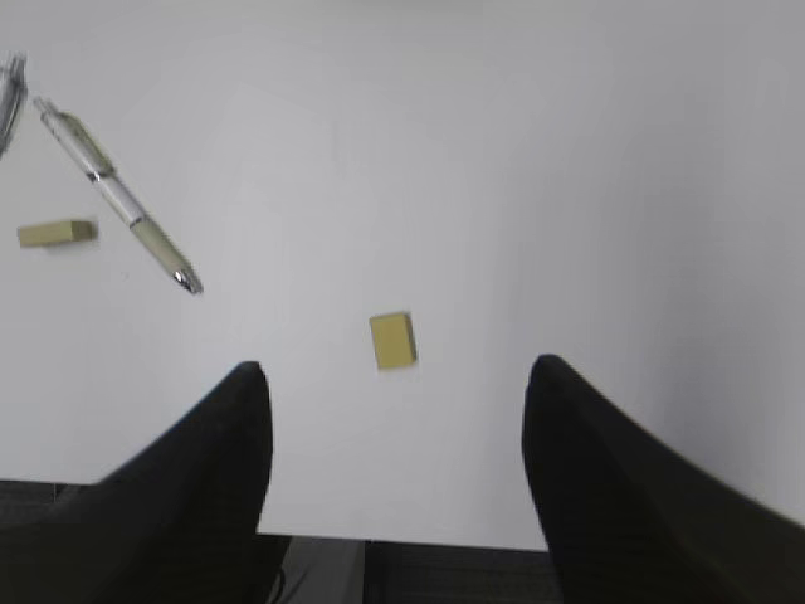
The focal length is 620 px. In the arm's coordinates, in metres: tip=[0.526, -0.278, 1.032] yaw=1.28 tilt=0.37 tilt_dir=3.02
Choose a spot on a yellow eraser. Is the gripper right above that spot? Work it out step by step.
Yellow eraser: at (393, 341)
Going straight down, the gripper lands at: (417, 296)
Offset right in the picture ≈ -0.014 m
Offset up in the picture ≈ -0.025 m
Picture right, in the arm's axes = (cos(yaw), sin(yaw)) = (cos(1.28), sin(1.28)) = (0.287, 0.958)
Picture up, in the arm's axes = (-sin(yaw), cos(yaw)) = (-0.958, 0.287)
Move = offset right × picture right + offset up × picture up = -0.014 × (0.287, 0.958) + (-0.025) × (-0.958, 0.287) = (0.020, -0.021) m
Goal = tip + move = (0.526, -0.278) + (0.020, -0.021) = (0.546, -0.299) m
Length of the move = √(0.020² + (-0.021)²) = 0.029 m
Lined up (within 0.02 m)? 0.029 ≥ 0.02, so no
